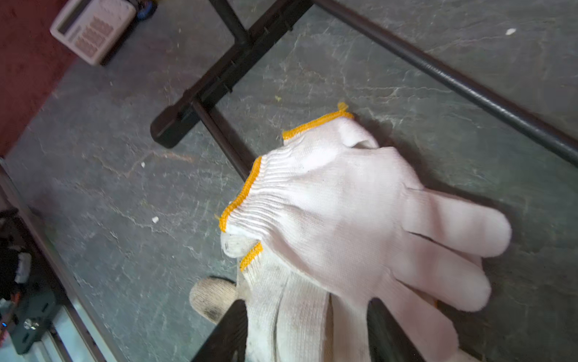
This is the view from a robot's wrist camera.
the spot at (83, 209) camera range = 35.7 centimetres
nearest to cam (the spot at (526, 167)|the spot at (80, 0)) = the spot at (526, 167)
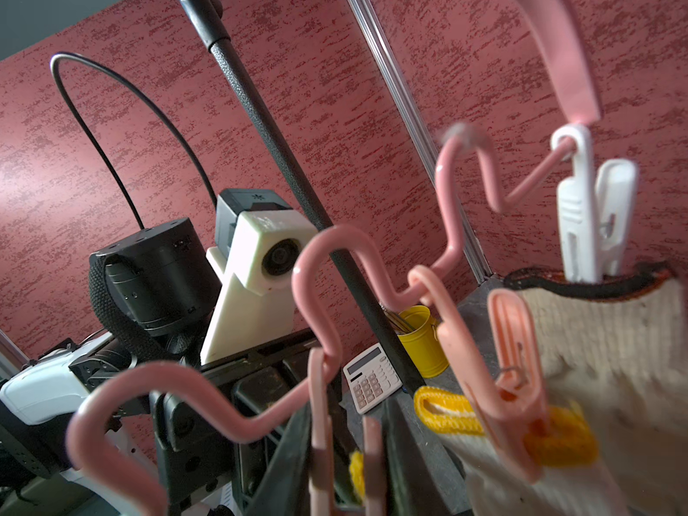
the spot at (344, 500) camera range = 10.8 centimetres
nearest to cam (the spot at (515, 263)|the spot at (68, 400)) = the spot at (68, 400)
